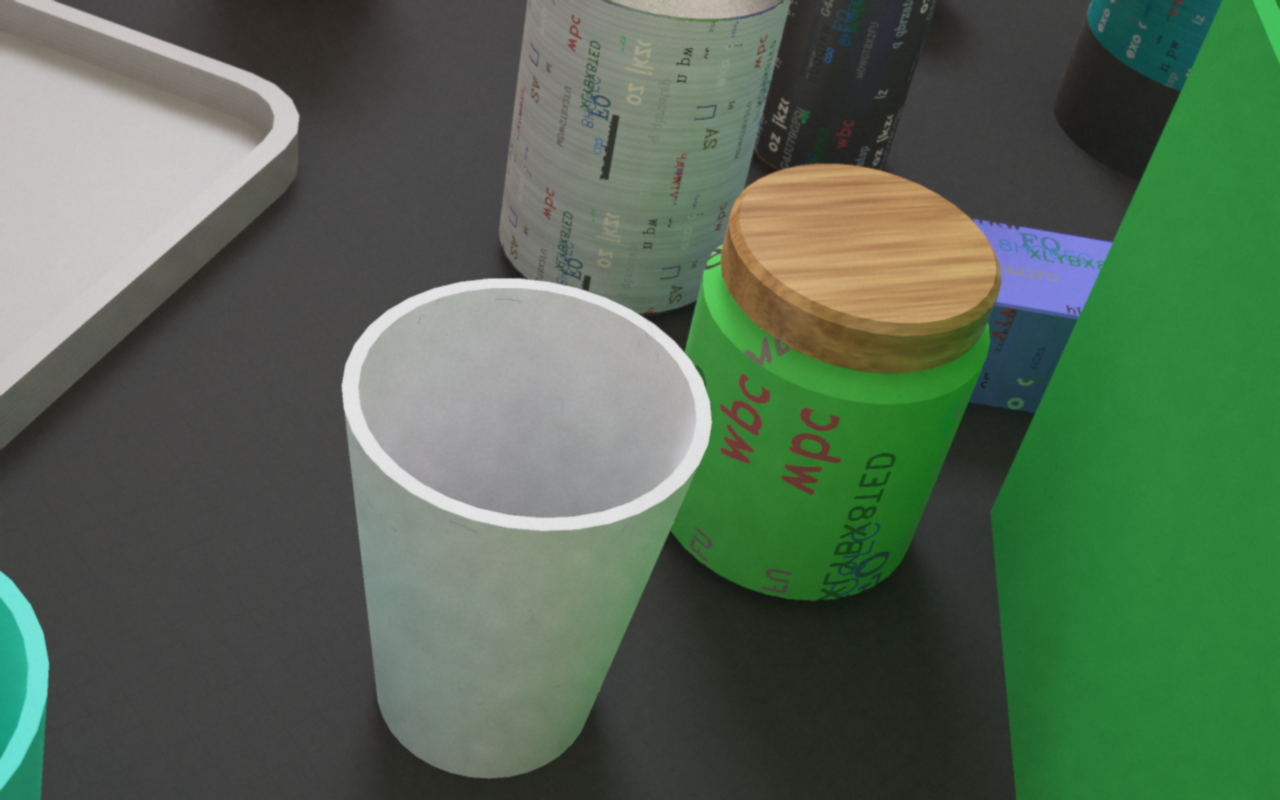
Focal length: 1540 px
the jar at (831, 375) camera range ... 0.350 m
Distance (the spot at pixel (1177, 430), the jar at (831, 375)) ... 0.077 m
depth of the spot at pixel (866, 203) ... 0.375 m
